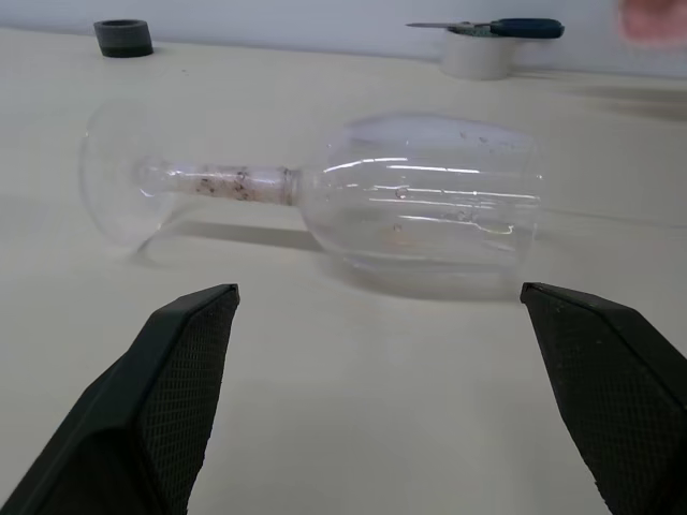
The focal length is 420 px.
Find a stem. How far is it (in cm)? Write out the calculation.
Position in the image: (271, 185)
Edges: (216, 197), (218, 166)
Size in pixels = sqrt((218 - 216)^2 + (197 - 166)^2) = 31 px
True size: about 1.5 cm
Depth = focal length * true size / size in pixels = 420 * 1.5 / 31 = 20.3 cm
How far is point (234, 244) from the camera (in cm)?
21.7
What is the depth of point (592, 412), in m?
0.075
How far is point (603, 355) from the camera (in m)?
0.072
